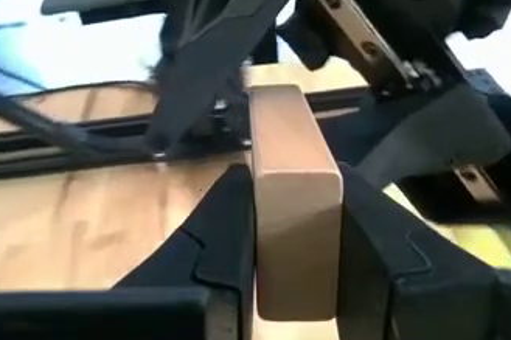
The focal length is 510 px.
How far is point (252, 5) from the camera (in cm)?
13.5
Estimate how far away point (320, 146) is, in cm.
9.8
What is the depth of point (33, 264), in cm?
51.5
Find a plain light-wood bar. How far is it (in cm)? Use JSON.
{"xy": [292, 208], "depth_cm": 8.6}
